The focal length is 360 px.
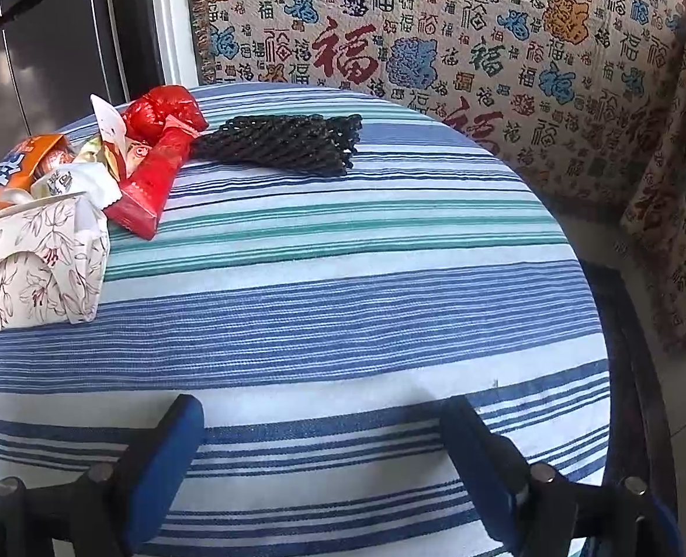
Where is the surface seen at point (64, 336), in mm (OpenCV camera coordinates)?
(-129, 26, 128)

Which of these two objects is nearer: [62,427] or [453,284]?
[62,427]

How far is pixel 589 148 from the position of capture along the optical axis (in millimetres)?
547

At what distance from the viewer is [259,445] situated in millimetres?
107

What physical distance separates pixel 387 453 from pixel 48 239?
170 millimetres

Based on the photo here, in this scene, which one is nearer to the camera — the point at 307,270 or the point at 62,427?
the point at 62,427

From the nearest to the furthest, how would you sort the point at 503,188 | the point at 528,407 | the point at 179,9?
the point at 528,407 < the point at 503,188 < the point at 179,9

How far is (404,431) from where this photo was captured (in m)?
0.113

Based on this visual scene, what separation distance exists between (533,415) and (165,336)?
15.2cm

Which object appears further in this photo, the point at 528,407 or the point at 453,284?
the point at 453,284

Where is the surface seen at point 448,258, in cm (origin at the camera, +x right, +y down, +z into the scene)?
(5.4, -1.1, 17.9)

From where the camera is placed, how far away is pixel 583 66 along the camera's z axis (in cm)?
44.7

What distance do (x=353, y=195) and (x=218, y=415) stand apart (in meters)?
0.152

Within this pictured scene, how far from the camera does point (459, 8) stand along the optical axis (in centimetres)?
44.5

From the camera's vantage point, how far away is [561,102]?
0.508 m

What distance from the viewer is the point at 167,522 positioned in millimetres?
83

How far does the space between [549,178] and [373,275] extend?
2.097ft

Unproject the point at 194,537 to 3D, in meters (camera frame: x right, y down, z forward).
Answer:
(-0.044, 0.079, 0.081)

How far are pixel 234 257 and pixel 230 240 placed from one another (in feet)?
0.049

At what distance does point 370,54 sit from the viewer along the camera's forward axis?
21.08 inches

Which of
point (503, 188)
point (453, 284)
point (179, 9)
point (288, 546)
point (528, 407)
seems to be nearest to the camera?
point (288, 546)

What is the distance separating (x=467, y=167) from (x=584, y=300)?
142mm

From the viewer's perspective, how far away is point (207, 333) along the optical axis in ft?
0.452
